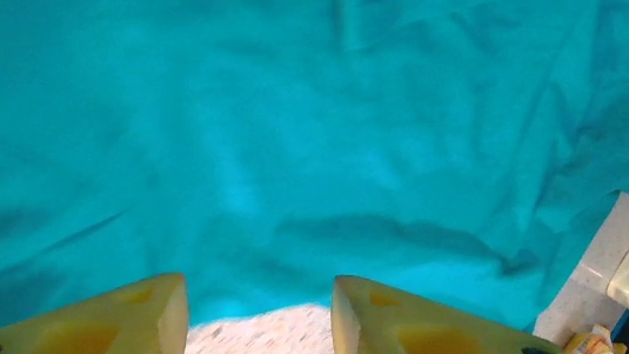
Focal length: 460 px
### What vertical offset, in the gripper frame, lies between the teal cloth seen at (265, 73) and the gripper's approach axis in inches? Format: JSON Positive means down.
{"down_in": -0.3}

### What is the forward (approach-axis) distance from the jaw tips to the teal cloth in inches? Format: JSON
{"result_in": 4.3}

